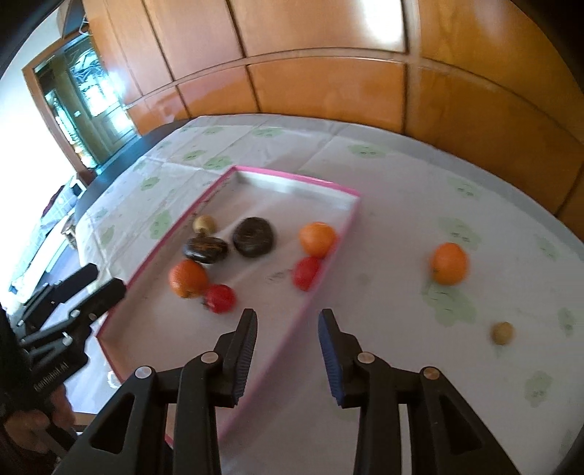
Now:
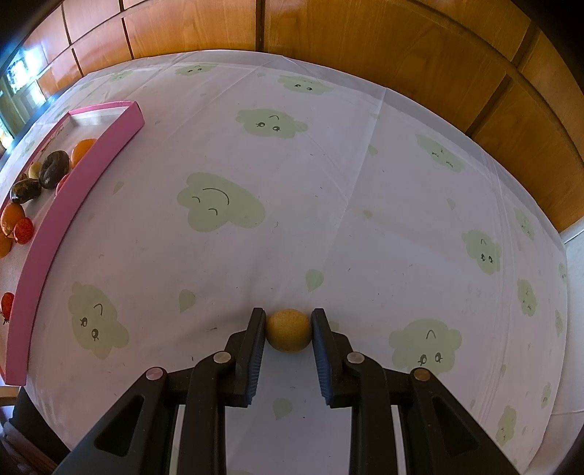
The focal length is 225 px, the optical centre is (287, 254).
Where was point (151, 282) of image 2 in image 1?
[418, 362]
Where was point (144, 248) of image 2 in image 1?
[409, 337]
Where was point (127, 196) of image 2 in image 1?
[379, 291]
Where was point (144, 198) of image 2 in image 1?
[398, 295]
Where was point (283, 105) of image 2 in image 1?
[463, 215]
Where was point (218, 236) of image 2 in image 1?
[456, 329]
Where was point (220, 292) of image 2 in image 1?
[459, 364]
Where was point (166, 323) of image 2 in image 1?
hidden
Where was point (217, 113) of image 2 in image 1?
[423, 217]
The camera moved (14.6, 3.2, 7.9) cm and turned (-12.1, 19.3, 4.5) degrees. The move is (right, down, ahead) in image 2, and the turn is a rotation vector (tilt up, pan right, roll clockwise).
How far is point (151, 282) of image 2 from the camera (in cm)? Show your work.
Match in image 1: (418, 362)
Lens distortion: too large to triangulate
Depth ≈ 12.3 cm
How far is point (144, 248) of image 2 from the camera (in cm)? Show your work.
Match in image 1: (409, 337)
Lens distortion: too large to triangulate
Depth ≈ 13.0 cm
